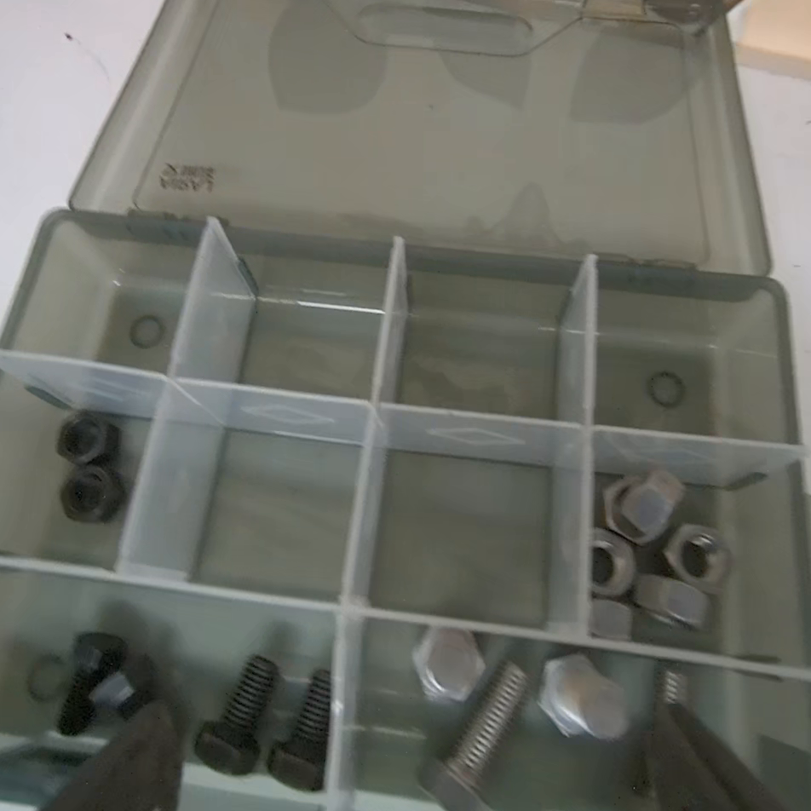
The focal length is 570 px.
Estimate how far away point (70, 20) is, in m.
0.34
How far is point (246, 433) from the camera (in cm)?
25.1
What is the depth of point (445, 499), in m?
0.24
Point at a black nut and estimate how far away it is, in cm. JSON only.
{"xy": [91, 440], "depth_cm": 24.4}
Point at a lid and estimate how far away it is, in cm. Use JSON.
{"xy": [358, 95], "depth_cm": 31.4}
